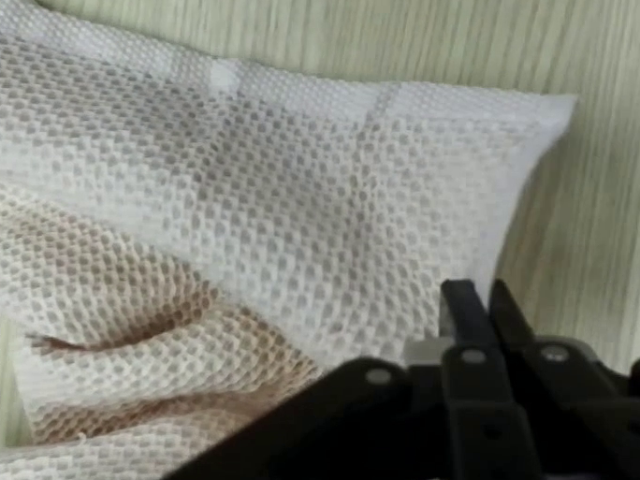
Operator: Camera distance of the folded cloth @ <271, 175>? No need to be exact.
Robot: 227 mm.
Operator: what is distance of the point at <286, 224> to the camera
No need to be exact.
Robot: 216 mm.
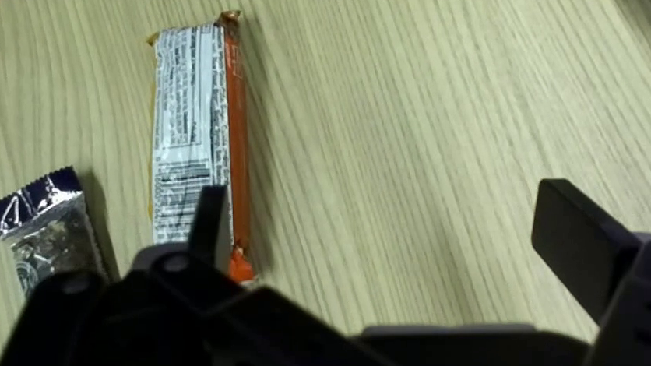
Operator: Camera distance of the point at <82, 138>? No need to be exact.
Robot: 269 mm.
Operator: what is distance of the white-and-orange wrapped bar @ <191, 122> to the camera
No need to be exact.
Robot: 236 mm.
